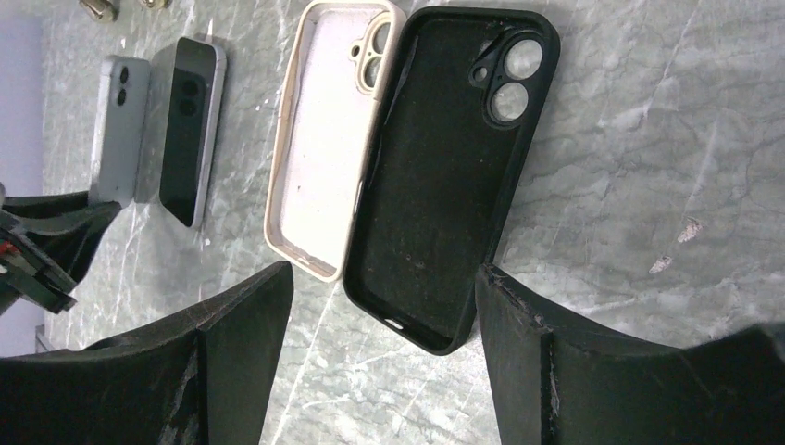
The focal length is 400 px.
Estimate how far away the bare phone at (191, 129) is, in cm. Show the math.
Real span ≈ 14.3 cm
Edges: (180, 220), (203, 42)
Span in the image = √((203 - 180)² + (220 - 42)²) = 179 px
Distance from the camera = focal length × real span / span in the image = 400 × 14.3 / 179 = 32.0 cm
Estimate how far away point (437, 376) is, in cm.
19.8
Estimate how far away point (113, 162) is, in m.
0.37
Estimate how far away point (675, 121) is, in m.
0.14
